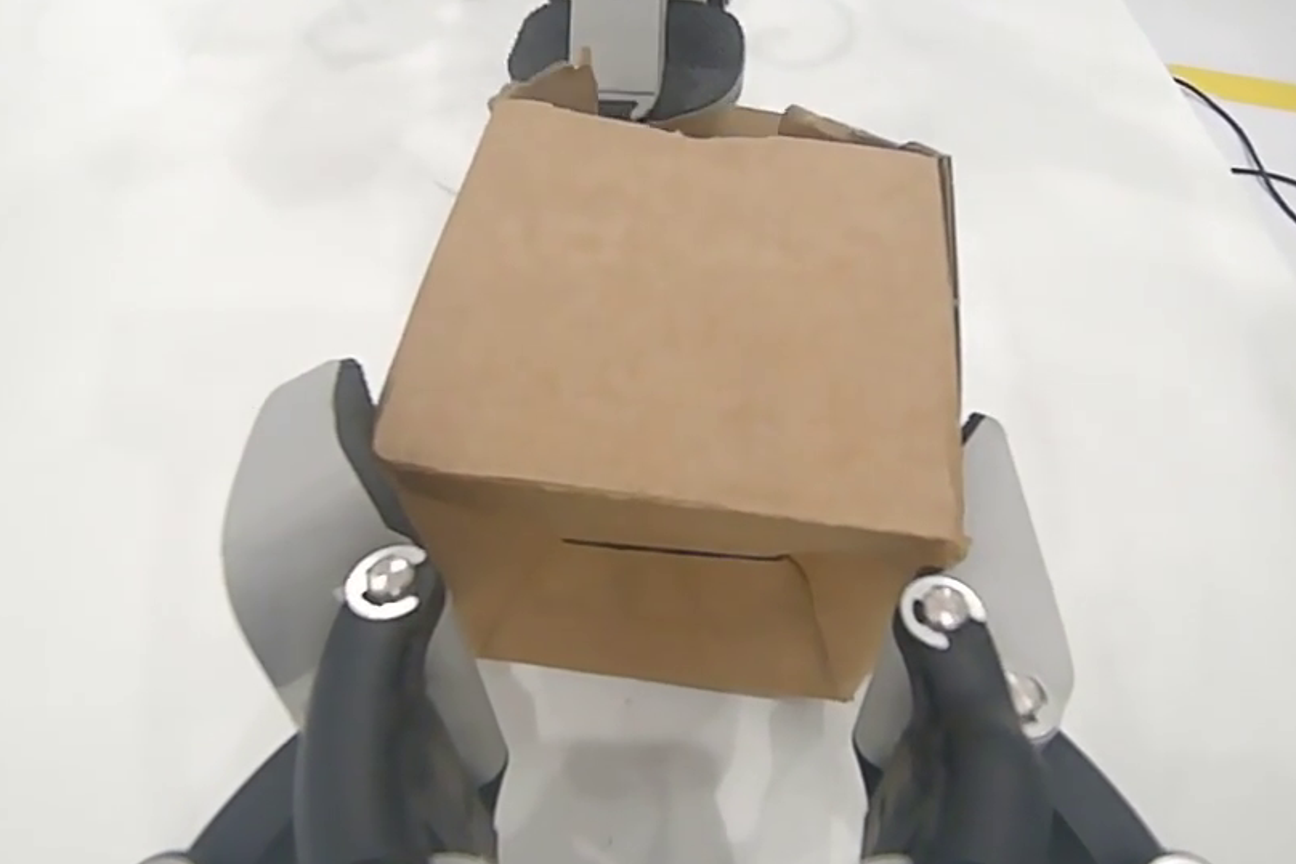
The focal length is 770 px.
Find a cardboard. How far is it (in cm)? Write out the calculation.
Position in the image: (672, 412)
Edges: (399, 344), (958, 423)
Span in pixels = √((958 - 399)² + (423 - 344)²) = 565 px
Physical span ≈ 7.9 cm
Distance = focal length · physical span / span in pixels = 770 · 7.9 / 565 = 10.8 cm
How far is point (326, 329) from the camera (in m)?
0.203
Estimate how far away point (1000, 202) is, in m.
0.274
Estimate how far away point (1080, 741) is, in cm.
17.1
